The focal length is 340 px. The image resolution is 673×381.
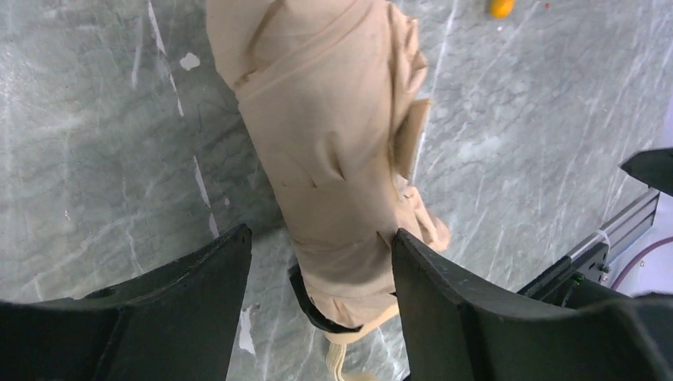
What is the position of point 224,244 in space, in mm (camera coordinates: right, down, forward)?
(-38, 18, 116)

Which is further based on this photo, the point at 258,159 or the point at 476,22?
the point at 476,22

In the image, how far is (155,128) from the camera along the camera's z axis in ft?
0.439

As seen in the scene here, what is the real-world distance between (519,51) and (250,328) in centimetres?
25.9

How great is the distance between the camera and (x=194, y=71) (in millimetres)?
136

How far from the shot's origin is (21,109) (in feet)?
0.365

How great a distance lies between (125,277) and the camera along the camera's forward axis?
0.142 metres

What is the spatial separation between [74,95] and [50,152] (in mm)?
22

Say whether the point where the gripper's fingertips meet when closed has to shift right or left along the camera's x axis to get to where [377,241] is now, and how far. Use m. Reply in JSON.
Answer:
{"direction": "right", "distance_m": 0.024}

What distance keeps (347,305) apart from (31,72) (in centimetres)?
14.8

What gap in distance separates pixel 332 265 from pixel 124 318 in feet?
0.315

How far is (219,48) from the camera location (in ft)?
0.346

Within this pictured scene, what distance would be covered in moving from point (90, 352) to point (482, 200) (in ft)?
0.881

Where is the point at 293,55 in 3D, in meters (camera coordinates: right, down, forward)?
(-0.012, -0.040, 0.101)

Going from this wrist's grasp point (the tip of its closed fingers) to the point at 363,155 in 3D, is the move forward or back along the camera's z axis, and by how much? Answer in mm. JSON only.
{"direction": "back", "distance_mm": 27}

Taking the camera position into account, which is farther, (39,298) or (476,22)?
(476,22)

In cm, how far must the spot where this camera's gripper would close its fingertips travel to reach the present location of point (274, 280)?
5.2

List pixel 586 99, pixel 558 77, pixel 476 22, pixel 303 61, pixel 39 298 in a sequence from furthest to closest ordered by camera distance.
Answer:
pixel 586 99 > pixel 558 77 > pixel 476 22 > pixel 39 298 > pixel 303 61

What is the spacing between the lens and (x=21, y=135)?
113 mm

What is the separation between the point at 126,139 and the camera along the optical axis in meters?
0.129

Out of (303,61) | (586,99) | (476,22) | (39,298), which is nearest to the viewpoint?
(303,61)

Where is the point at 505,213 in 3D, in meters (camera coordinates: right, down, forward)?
(0.147, 0.018, 0.295)

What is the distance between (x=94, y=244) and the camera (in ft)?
0.436

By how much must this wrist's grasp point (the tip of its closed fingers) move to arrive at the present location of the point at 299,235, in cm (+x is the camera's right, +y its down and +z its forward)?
(-0.9, 0.1, -0.4)

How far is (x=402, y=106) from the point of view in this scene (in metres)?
0.125

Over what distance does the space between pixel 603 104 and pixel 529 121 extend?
0.138m

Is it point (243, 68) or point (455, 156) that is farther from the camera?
point (455, 156)
